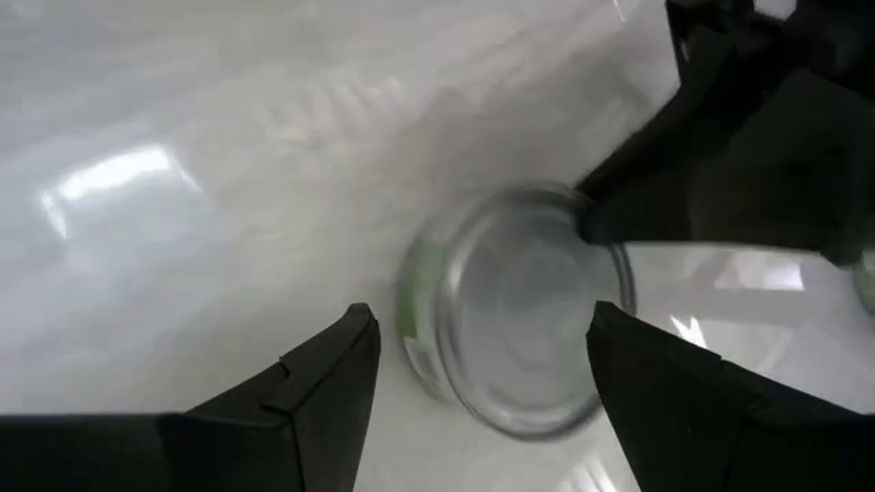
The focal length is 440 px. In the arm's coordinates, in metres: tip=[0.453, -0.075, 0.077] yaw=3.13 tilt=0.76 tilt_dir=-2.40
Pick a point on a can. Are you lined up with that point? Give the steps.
Can: pixel (506, 279)
Going straight down, the gripper lands at: (419, 324)
Error right in the image ≈ 0.028 m
Error up in the image ≈ 0.014 m
Image right, in the arm's axes = (cos(yaw), sin(yaw)) = (cos(3.13), sin(3.13)) = (-1.000, 0.012)
Image up, in the arm's axes = (-sin(yaw), cos(yaw)) = (-0.012, -1.000)
Move = error right × image right + error up × image up = 0.028 × (-1.000, 0.012) + 0.014 × (-0.012, -1.000) = (-0.028, -0.014) m
Target = tip + move = (0.453, -0.075) + (-0.028, -0.014) = (0.425, -0.089) m
Distance to move = √((-0.028)² + (-0.014)²) = 0.031 m
Lined up (within 0.02 m)? 0.031 ≥ 0.02, so no
